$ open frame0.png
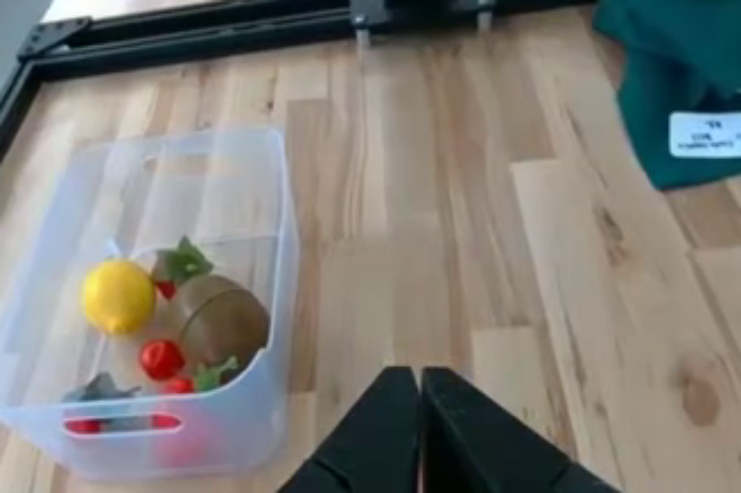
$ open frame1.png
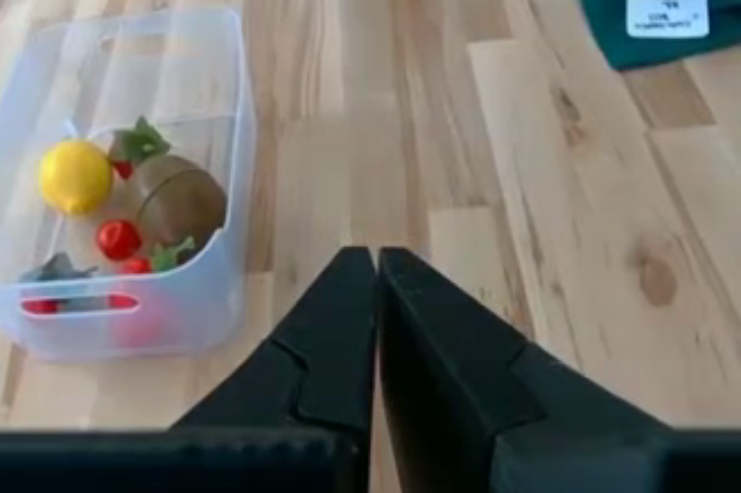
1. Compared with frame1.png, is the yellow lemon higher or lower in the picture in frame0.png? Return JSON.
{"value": "lower"}
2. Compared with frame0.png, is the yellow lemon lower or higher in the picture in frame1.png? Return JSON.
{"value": "higher"}
